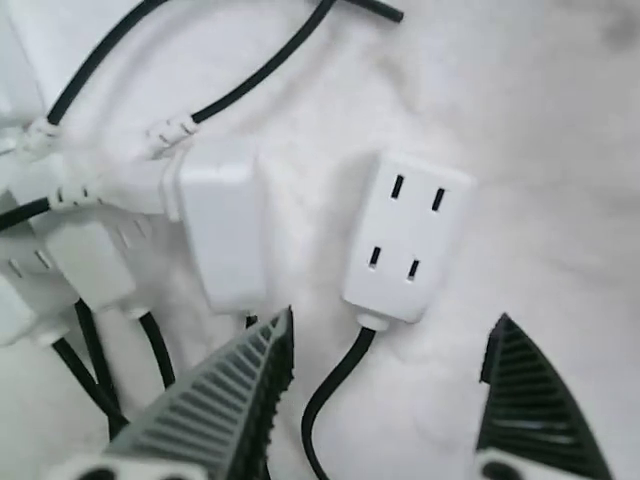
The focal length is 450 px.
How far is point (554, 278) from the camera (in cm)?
15.0
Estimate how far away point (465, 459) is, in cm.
17.1
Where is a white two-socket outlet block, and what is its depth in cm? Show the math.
Position in the image: (405, 240)
Edges: (376, 313), (429, 165)
Size in pixels = sqrt((429 - 376)^2 + (313 - 165)^2) = 157 px
Actual size ≈ 4.9 cm
Distance = focal length * actual size / size in pixels = 450 * 4.9 / 157 = 14.0 cm
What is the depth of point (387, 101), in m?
0.143
